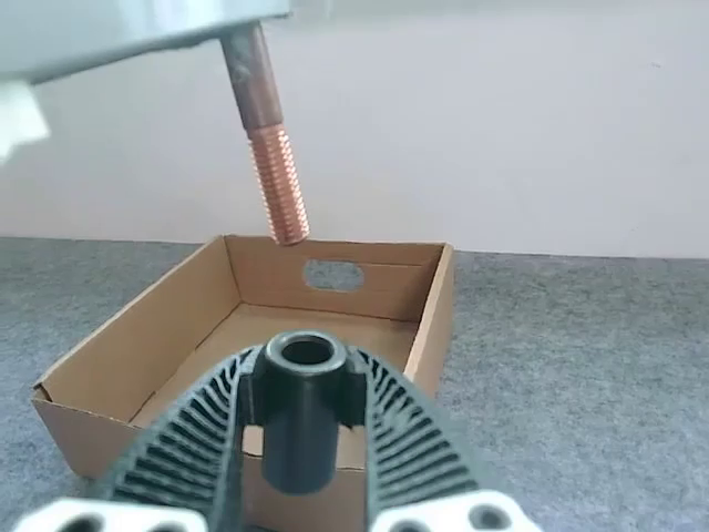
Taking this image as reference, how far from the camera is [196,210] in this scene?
20.12 inches

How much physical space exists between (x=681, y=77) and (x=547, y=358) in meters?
0.22

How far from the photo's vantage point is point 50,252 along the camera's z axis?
0.59 meters

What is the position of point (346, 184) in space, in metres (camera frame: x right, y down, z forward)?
(0.000, -0.067, 0.454)

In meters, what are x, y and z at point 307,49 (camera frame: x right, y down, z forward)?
(-0.031, -0.167, 0.403)

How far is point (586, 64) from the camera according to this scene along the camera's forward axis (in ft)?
1.19

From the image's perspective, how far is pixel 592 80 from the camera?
366 mm

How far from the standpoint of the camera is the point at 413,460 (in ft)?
0.29

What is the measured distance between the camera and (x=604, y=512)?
0.23 m

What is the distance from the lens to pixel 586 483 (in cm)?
24.4

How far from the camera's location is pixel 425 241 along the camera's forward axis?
0.46 metres

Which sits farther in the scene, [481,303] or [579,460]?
[481,303]

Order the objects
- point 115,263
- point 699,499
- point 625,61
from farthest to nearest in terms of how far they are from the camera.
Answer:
point 115,263
point 625,61
point 699,499

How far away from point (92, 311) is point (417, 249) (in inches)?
12.12

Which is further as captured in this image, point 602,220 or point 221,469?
point 602,220

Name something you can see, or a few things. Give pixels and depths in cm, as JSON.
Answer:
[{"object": "box", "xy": [332, 321], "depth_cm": 37.9}, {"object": "black sleeve", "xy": [300, 412], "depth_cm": 10.9}]

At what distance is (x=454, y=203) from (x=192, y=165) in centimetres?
25.1

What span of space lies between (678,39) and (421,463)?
37.7 cm
